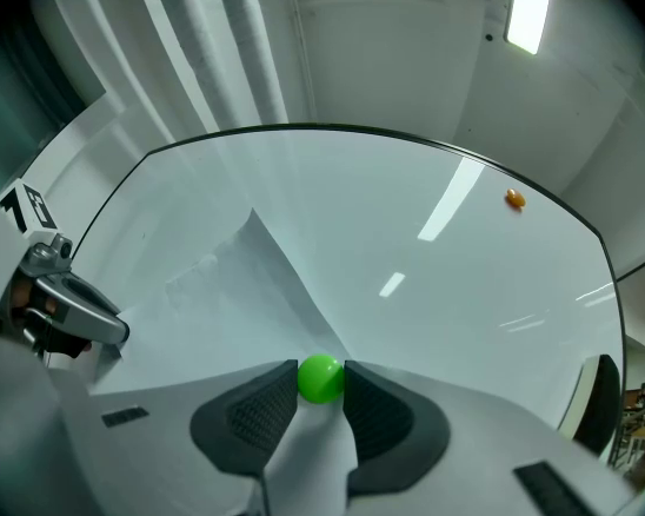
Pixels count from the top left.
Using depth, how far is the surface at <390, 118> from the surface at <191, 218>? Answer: 198.2 cm
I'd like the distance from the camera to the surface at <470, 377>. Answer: 8.6 cm
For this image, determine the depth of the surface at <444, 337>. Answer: 10.3 cm
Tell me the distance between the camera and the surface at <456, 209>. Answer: 15.6 cm
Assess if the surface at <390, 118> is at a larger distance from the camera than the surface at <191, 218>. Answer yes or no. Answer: Yes
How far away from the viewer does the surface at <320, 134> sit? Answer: 24.2 cm
